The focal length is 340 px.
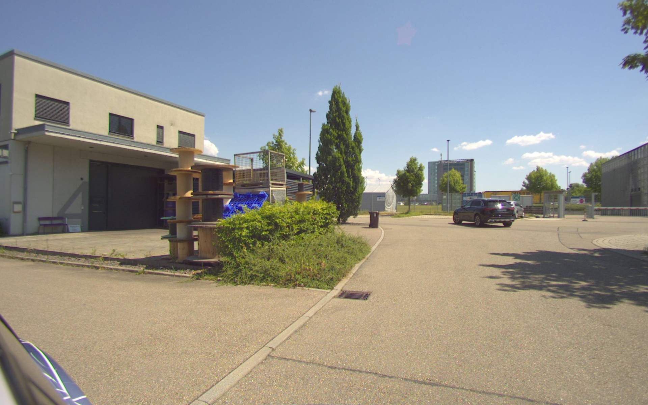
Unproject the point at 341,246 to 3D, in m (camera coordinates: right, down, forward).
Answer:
(0.57, 1.12, 8.56)

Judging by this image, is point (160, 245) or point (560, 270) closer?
point (560, 270)

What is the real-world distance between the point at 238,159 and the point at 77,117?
15.6m

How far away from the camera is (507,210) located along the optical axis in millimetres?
18227

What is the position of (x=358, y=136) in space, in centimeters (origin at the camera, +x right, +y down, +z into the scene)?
(264, -422, 2265)

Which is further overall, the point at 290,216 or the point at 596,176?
the point at 596,176

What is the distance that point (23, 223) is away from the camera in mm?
17216

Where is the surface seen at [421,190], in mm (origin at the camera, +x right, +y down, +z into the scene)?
(10879, -1149, 35836)

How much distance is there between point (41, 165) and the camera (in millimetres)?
17897

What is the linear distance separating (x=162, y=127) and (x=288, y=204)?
789 inches

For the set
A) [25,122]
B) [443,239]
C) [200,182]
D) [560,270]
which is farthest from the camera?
[25,122]

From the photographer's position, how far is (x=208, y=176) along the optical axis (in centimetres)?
800

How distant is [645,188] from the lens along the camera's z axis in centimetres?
4320

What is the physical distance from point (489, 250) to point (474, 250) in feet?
1.28

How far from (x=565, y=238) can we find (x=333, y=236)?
8.64m

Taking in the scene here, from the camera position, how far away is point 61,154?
18717 millimetres

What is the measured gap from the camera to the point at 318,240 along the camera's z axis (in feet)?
27.5

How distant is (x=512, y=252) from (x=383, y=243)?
4008mm

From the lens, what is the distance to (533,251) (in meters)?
9.22

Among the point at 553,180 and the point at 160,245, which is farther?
the point at 553,180

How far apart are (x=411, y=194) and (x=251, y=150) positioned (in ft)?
93.5

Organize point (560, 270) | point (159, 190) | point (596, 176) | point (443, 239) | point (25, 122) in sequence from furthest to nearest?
point (596, 176) > point (159, 190) > point (25, 122) > point (443, 239) > point (560, 270)

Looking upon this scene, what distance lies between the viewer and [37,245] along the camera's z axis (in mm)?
12547
